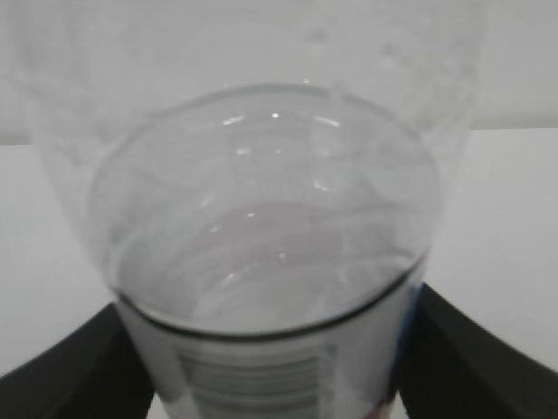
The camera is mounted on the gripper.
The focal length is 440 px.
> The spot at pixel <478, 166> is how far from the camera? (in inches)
11.8 inches.
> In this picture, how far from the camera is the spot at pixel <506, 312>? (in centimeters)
21.2 centimeters.
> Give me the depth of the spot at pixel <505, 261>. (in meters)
0.236 meters.
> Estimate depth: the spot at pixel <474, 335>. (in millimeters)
83 millimeters.
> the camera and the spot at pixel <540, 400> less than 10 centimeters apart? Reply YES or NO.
YES.
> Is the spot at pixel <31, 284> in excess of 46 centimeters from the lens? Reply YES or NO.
NO.
